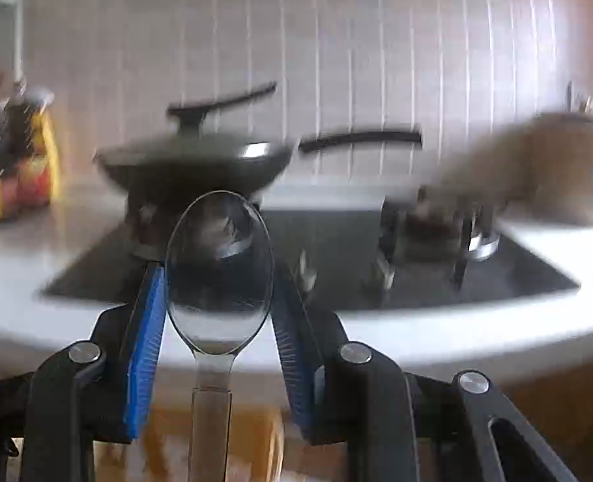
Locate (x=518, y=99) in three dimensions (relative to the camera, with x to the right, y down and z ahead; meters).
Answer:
(0.594, -0.333, 0.883)

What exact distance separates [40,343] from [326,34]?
2.632 ft

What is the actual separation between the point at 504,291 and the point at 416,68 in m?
0.579

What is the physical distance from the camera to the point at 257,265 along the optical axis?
0.413ft

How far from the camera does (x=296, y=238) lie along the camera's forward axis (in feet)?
2.191

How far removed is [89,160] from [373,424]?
96.3 centimetres

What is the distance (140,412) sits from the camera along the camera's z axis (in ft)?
0.237

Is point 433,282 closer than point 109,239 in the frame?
Yes

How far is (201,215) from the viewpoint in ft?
0.424

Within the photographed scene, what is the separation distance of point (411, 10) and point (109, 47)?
71.5cm

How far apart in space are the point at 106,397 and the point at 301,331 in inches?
1.83

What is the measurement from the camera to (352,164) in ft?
2.987

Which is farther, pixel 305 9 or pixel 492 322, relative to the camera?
pixel 305 9

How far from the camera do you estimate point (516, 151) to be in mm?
929

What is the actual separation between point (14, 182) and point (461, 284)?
2.669 ft

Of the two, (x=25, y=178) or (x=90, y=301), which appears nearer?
(x=90, y=301)

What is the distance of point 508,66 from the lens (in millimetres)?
854

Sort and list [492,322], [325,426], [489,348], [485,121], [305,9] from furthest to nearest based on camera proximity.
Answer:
[485,121] > [305,9] > [492,322] > [489,348] > [325,426]

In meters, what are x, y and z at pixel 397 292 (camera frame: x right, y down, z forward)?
(0.128, 0.067, 0.497)

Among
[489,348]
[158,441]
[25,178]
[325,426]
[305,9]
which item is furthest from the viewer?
[305,9]

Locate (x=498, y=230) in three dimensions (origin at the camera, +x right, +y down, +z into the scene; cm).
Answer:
(39.8, -0.6, 71.5)

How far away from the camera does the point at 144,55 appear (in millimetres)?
783

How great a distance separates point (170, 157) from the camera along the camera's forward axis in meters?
0.470
